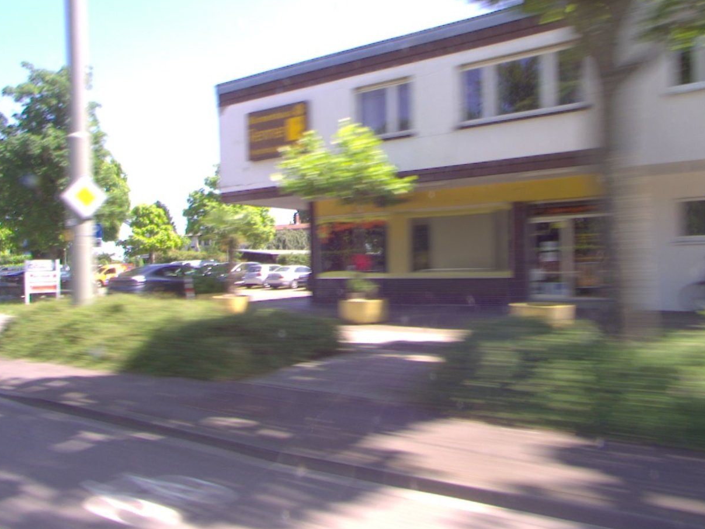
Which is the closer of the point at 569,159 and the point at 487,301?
the point at 569,159

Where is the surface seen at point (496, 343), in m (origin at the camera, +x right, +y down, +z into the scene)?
(1.45, 0.77, 5.68)

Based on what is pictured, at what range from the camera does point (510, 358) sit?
17.8 ft

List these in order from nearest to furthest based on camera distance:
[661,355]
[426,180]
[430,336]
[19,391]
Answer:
[661,355]
[19,391]
[430,336]
[426,180]

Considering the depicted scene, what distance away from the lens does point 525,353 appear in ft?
18.0

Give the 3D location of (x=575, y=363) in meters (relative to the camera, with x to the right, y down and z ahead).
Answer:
(2.06, 0.88, 5.18)

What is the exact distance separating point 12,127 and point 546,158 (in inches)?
859

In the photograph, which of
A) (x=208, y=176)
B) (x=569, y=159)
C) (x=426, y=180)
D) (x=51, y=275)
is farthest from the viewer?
(x=208, y=176)

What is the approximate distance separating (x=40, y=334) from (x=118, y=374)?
3.27 metres

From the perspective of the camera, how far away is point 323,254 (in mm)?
19303

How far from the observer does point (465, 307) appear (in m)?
16.0

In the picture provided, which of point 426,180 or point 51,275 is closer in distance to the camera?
point 426,180

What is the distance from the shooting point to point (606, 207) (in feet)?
19.2

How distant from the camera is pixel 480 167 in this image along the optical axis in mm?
13516

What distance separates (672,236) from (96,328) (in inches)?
478

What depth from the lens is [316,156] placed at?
13.6 metres

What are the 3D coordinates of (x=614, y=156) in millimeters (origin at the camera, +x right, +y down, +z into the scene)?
(2721, -1069, 5797)

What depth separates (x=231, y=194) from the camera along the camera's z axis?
18.6 m

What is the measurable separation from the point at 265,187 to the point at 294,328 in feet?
32.2

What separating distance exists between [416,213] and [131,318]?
30.3 feet

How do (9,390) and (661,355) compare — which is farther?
(9,390)

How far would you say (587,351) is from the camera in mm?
5315

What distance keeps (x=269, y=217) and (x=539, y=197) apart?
33638mm
